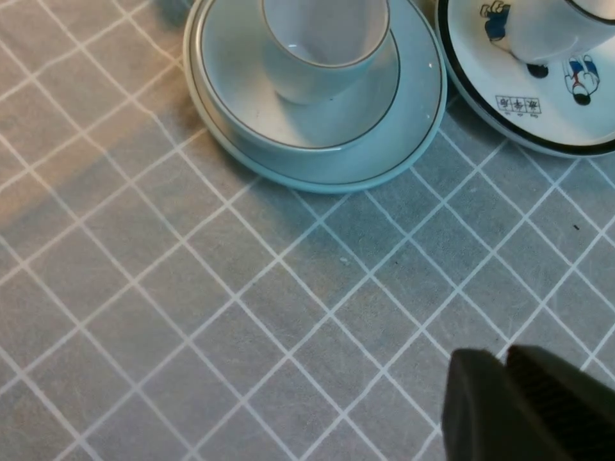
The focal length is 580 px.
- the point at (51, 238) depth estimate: 0.344 meters
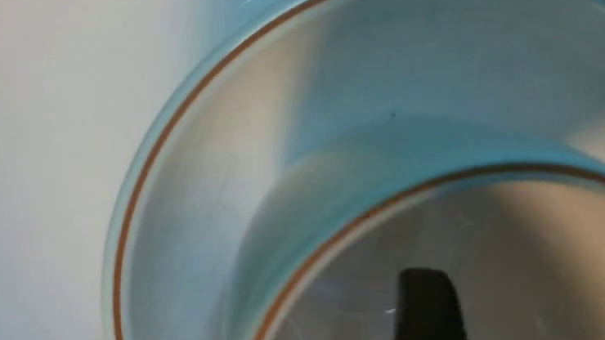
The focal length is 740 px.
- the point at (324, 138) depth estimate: 0.164 meters
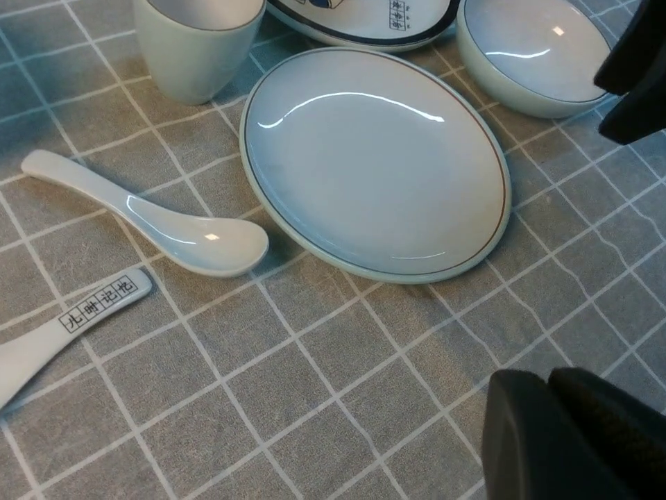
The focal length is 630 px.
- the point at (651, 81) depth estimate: 0.364 meters
